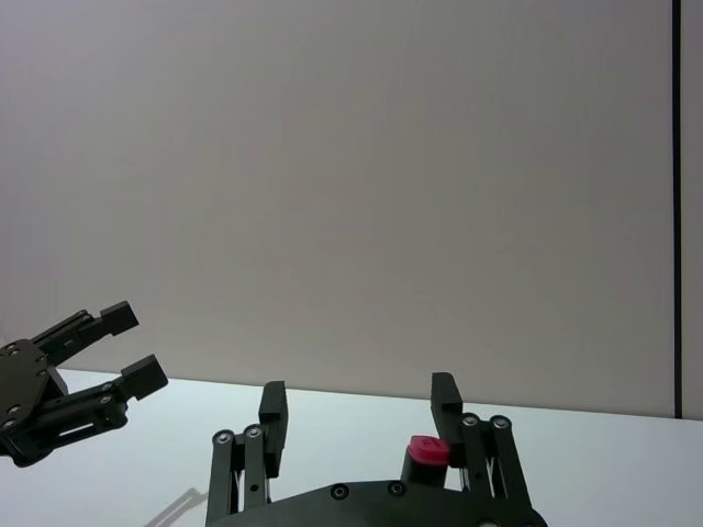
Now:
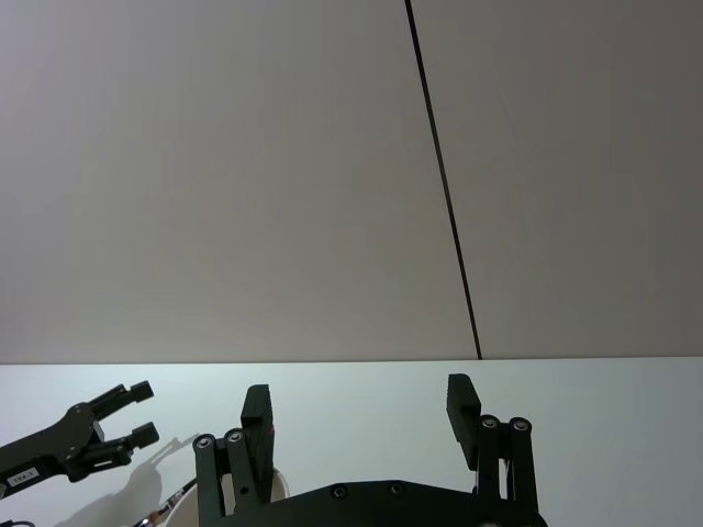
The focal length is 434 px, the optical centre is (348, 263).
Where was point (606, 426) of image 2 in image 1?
out of view
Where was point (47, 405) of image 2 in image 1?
hidden
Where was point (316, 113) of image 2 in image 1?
[496, 25]
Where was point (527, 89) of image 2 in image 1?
out of view
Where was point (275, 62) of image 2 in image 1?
out of view
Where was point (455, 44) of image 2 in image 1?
out of view
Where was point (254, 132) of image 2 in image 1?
[398, 58]
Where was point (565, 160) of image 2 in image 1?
out of view
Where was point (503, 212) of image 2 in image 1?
out of view
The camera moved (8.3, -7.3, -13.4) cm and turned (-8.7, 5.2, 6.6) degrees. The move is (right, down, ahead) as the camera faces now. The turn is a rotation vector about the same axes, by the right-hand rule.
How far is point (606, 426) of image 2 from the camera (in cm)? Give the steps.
Match in image 1: out of view, so can't triangulate
Depth: about 38.7 cm
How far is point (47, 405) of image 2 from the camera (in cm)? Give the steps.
Match in image 1: hidden, so can't triangulate
Depth: about 70.2 cm
